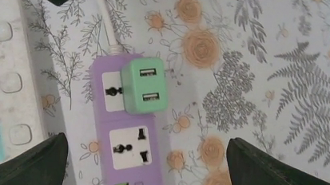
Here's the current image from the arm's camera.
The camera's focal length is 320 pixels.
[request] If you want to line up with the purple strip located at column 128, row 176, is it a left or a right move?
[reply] left
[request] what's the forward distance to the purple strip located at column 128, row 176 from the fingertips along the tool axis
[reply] 4.3 cm
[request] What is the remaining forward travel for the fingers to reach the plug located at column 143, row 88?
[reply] 7.4 cm
